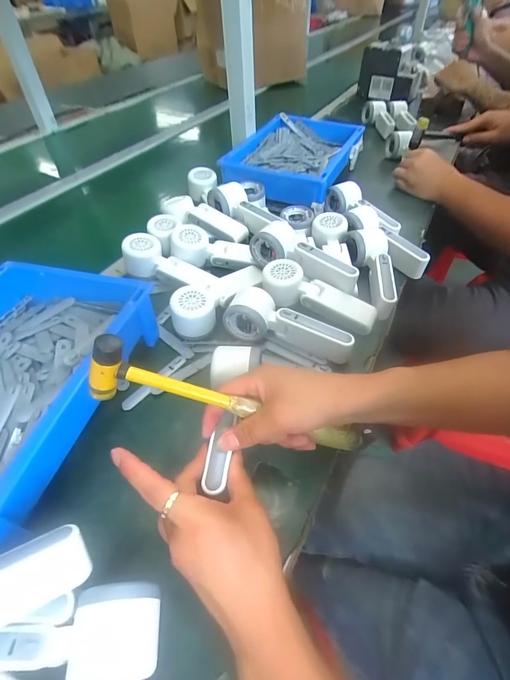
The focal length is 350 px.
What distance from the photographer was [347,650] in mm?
387

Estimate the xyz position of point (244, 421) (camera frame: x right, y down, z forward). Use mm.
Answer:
(-9, 76, 330)

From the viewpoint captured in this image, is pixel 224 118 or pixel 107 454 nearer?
pixel 107 454

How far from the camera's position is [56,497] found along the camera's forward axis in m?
0.339

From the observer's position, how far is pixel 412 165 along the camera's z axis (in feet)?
2.340

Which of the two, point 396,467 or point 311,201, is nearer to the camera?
point 396,467

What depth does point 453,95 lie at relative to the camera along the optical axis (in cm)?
109.6

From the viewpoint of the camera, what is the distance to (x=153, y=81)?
215.3 centimetres

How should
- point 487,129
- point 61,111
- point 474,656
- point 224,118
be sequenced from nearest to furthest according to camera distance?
point 474,656 → point 487,129 → point 61,111 → point 224,118

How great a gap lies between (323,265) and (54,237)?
3.916ft

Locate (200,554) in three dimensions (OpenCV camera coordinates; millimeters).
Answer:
(-39, 155, 256)

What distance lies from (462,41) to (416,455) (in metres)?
1.359

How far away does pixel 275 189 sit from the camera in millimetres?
641

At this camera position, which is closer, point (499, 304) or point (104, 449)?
point (104, 449)

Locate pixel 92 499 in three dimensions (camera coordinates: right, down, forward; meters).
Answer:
(-0.159, 0.156, 0.348)

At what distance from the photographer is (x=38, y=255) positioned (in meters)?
1.314

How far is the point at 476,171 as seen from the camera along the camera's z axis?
1.187 m

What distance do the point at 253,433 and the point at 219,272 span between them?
327 mm

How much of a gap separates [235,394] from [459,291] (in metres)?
0.468

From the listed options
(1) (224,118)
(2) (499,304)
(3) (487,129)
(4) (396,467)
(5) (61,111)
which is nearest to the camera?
(4) (396,467)

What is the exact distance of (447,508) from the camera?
0.409 meters

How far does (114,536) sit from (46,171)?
3.669 feet

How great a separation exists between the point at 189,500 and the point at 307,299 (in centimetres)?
29.8
